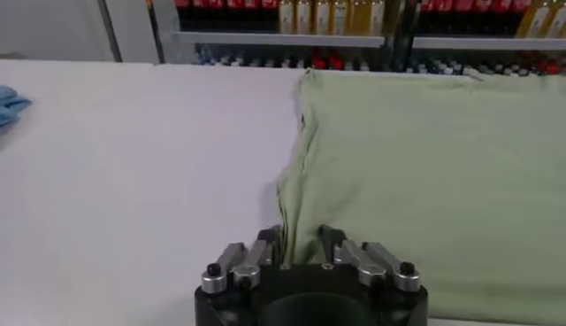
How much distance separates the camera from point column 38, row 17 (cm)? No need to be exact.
184 centimetres
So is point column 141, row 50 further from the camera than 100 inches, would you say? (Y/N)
N
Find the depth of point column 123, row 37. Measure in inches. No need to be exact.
74 inches
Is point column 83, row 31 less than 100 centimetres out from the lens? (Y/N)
N
